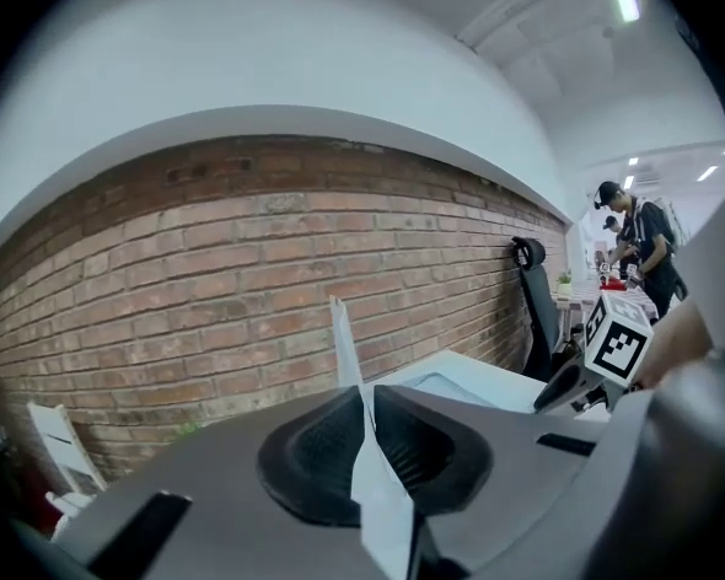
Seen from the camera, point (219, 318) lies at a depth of 13.9 inches.
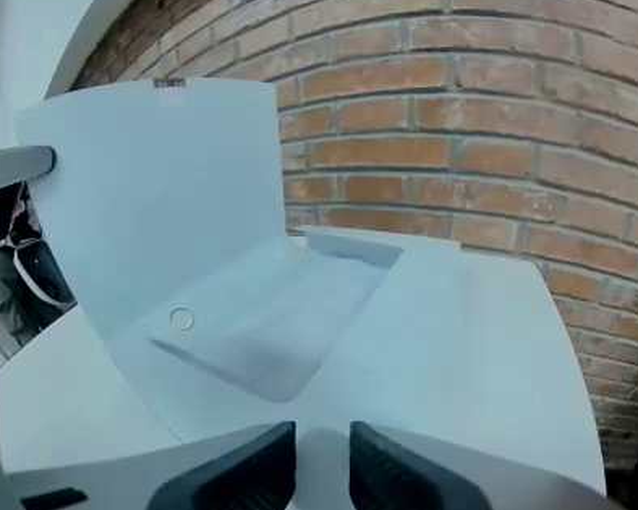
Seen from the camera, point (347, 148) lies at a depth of 16.1 inches.
